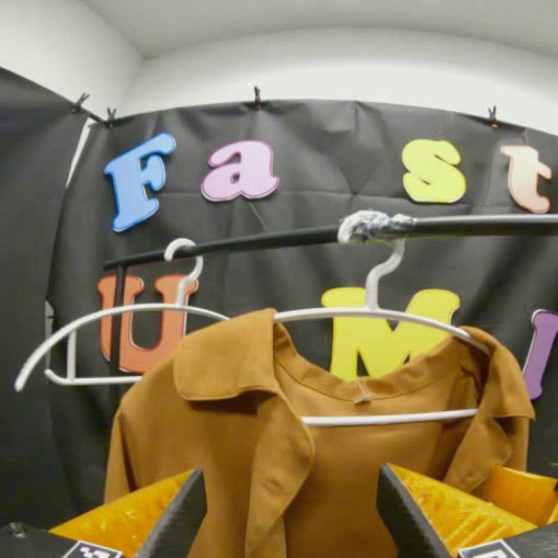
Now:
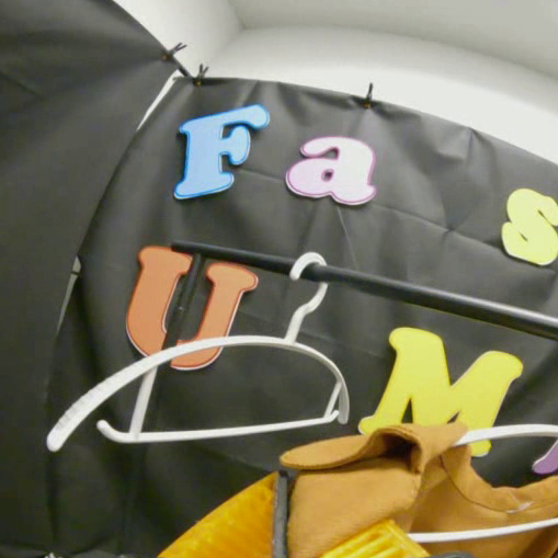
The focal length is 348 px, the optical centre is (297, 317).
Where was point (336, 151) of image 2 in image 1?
[238, 155]
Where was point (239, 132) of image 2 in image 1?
[153, 160]
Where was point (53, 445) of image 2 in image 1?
[21, 384]
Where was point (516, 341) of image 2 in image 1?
[443, 275]
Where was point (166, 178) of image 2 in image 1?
[103, 216]
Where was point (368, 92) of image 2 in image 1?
[256, 95]
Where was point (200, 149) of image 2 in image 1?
[125, 184]
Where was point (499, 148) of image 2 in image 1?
[385, 111]
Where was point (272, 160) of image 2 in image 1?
[187, 178]
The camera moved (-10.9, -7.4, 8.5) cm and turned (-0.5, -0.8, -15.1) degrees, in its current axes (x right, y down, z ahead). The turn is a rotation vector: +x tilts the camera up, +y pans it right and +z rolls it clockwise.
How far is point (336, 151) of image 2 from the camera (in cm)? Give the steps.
Same point in image 1: (238, 155)
Lens distortion: too large to triangulate
Depth by eye: about 76.5 cm
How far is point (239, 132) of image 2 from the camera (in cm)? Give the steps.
Same point in image 1: (153, 160)
Lens distortion: too large to triangulate
Depth by eye: about 76.7 cm
